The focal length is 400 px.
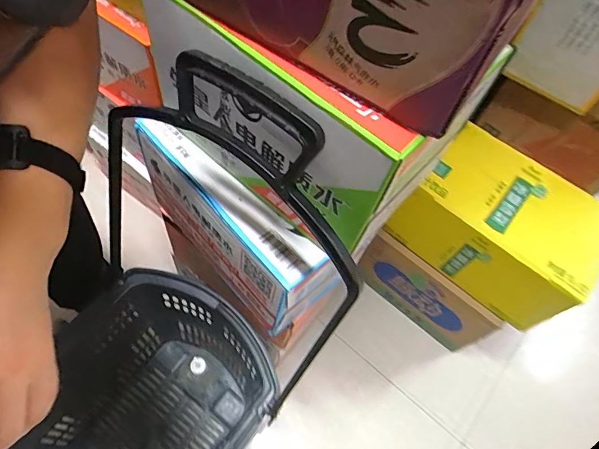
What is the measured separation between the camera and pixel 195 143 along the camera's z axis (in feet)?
1.899

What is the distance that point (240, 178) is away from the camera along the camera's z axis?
22.06 inches

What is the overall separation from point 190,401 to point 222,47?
2.721ft

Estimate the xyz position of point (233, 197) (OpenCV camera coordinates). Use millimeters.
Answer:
(-91, -37, 551)

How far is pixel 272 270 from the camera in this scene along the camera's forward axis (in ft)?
1.657

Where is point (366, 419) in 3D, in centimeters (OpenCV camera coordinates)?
(16.6, 48.6, 101.8)

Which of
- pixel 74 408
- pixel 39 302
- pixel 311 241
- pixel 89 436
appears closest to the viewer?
pixel 39 302

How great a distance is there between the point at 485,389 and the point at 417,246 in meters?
0.448

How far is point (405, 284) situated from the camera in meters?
1.050

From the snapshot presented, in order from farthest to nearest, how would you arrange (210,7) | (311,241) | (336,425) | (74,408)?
(336,425), (74,408), (311,241), (210,7)

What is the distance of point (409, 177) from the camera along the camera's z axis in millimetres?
454

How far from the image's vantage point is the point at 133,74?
2.481 feet

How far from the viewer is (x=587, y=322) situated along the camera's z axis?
1379mm

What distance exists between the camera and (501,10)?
0.239 metres

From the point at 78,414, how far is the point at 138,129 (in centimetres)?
62.0

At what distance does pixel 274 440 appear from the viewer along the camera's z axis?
100.6cm

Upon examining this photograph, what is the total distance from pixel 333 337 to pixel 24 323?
35.04 inches

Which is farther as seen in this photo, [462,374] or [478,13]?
[462,374]

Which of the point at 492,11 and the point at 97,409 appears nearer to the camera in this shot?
the point at 492,11

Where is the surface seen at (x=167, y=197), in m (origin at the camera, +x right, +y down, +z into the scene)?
(-0.226, -0.047, 0.682)

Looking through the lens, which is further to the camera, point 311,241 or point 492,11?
point 311,241

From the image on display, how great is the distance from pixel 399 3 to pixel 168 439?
978mm

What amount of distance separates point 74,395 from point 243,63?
0.734 m
